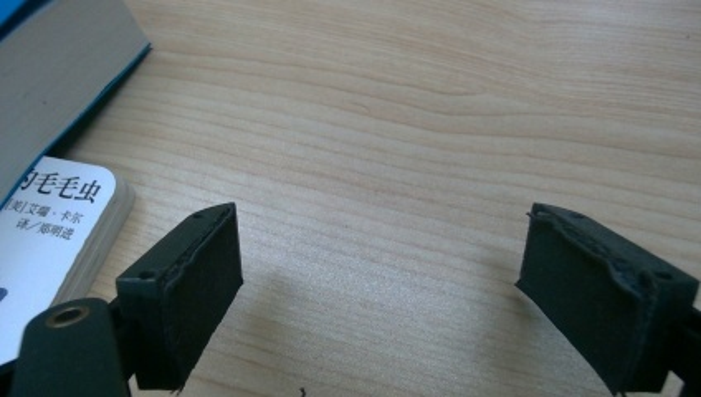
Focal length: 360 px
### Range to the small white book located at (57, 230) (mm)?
About 111 mm.

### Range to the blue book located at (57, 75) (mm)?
About 124 mm.

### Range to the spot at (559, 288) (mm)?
About 76 mm.

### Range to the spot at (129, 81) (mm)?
About 154 mm.

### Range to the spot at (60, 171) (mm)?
About 122 mm.

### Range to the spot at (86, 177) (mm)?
About 120 mm.

